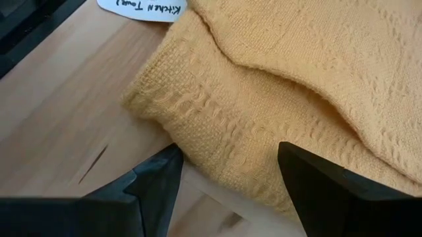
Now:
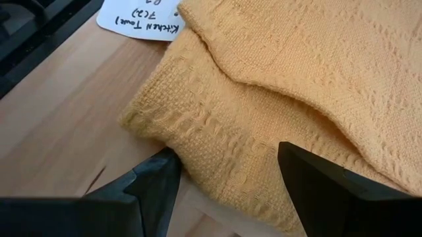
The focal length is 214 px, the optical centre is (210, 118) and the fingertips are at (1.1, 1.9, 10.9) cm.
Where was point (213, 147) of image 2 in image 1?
[212, 128]
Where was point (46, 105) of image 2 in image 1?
[46, 86]
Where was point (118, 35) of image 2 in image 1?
[118, 16]
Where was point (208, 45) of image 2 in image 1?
[210, 27]
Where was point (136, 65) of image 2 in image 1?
[137, 46]
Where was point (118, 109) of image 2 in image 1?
[119, 89]
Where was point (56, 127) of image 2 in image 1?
[57, 107]
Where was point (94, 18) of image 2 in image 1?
out of view
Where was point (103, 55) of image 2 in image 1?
[103, 36]
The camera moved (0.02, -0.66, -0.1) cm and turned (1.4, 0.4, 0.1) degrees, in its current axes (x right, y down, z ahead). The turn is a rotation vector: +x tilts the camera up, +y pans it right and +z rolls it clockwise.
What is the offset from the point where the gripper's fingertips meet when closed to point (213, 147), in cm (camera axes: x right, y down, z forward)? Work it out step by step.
Match in image 1: (212, 128)
Lens distortion: small
With the camera's turn undone = (212, 128) rotated by (-1.4, -0.4, -0.1) degrees = (211, 133)
Parallax in y = 133 − 147 = -14 px
Pixels from centre = 133 − 118 = 15 px
Depth = (focal length × move down − pixels from centre × move ahead) / parallax = (214 × (-0.66) − 15 × (-0.1)) / (-14) = (-141.24 − (-1.5)) / (-14) = -139.74 / (-14) = 10.0 cm
Right of the camera = (x − centre x) × depth / focal length = (213 − 210) × 10.0 / 214 = 0.1 cm
Down from the camera = (y − centre y) × depth / focal length = (147 − 118) × 10.0 / 214 = 1.4 cm
Offset = (right, down, depth) − fingertips = (0.1, 1.4, 10.0) − (1.1, 1.9, 10.9) = (-1.0, -0.5, -0.9) cm
Between the fingers? yes
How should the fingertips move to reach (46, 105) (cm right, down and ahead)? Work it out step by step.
Match in image 1: (46, 86)
Lens distortion: small
With the camera's turn undone = (46, 86) rotated by (-1.4, -0.4, -0.1) degrees = (44, 91)
Parallax in y = 91 − 105 = -14 px
Pixels from centre = 91 − 118 = -27 px
Depth = (focal length × move down − pixels from centre × move ahead) / parallax = (214 × (-0.66) − (-27) × (-0.1)) / (-14) = (-141.24 − 2.7) / (-14) = -143.94 / (-14) = 10.3 cm
Right of the camera = (x − centre x) × depth / focal length = (46 − 210) × 10.3 / 214 = -7.9 cm
Down from the camera = (y − centre y) × depth / focal length = (105 − 118) × 10.3 / 214 = -0.6 cm
Offset = (right, down, depth) − fingertips = (-7.9, -0.6, 10.3) − (1.1, 1.9, 10.9) = (-9.0, -2.5, -0.6) cm
Between the fingers? no
